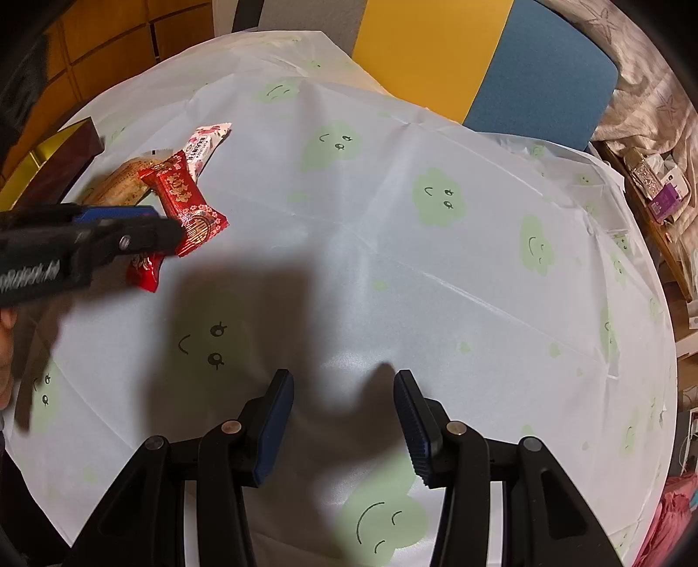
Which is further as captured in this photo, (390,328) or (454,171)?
(454,171)

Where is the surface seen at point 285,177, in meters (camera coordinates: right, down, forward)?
(-0.039, -0.087, 0.166)

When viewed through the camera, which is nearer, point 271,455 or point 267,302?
point 271,455

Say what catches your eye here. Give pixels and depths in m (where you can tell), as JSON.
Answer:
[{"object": "long red wrapper", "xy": [186, 203], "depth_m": 0.132}, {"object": "white-and-pink bar", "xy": [205, 144], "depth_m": 0.157}, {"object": "tan pastry pack", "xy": [120, 186]}]

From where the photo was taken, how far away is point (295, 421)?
0.376ft

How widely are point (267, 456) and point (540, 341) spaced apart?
0.588 ft

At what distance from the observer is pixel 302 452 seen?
10.9 centimetres

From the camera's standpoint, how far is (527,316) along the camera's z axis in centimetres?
15.4

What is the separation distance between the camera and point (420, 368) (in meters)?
0.13

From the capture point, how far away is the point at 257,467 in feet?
0.21

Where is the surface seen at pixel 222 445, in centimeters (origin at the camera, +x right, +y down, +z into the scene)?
(-3.5, 4.1, 6.5)

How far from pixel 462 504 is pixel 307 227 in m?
0.15

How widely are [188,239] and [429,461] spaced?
15.8cm

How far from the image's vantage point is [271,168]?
16.9 cm

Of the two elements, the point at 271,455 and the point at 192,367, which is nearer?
the point at 271,455

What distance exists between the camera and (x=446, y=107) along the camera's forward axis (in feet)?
1.87

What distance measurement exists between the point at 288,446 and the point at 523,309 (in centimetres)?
16.9

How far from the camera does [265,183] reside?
6.42 inches
